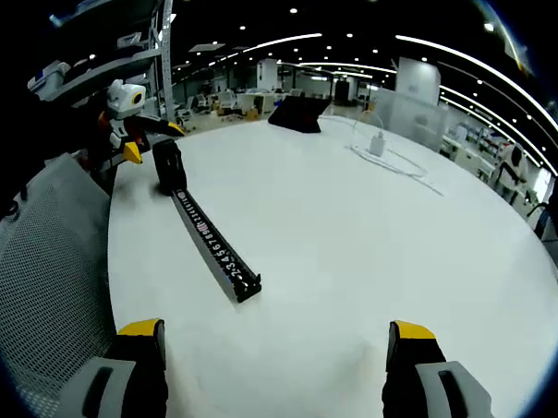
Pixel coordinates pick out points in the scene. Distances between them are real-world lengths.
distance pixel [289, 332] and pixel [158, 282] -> About 5.3 inches apart.
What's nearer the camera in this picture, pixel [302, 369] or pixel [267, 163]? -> Pixel [302, 369] is in front.
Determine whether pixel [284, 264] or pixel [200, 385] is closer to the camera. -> Pixel [200, 385], by the look of it.
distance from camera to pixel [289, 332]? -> Estimated at 5.1 inches.
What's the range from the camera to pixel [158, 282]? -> It's 6.2 inches away.
